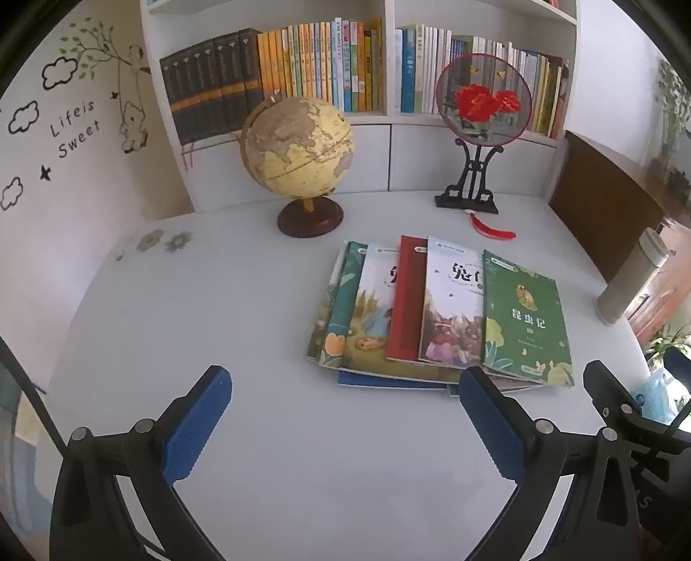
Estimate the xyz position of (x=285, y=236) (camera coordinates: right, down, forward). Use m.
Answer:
(-0.119, -0.087, 0.526)

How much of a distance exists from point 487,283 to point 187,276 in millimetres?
532

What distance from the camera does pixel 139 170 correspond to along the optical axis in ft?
4.914

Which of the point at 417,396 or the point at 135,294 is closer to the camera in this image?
the point at 417,396

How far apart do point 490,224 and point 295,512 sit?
0.625 m

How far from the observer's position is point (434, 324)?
1.075 ft

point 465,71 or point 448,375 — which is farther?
point 465,71

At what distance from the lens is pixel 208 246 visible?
0.525m

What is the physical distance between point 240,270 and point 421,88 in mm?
547

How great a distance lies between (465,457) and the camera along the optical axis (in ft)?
0.809

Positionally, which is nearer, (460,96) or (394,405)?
(394,405)

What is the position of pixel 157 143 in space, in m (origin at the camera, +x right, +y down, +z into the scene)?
(-1.570, -1.173, 1.667)

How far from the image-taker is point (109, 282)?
1.549ft

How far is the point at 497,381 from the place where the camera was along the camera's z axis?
29.0 cm

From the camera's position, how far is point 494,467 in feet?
0.758

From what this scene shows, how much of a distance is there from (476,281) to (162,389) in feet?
1.653

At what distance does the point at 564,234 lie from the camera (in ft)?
1.705
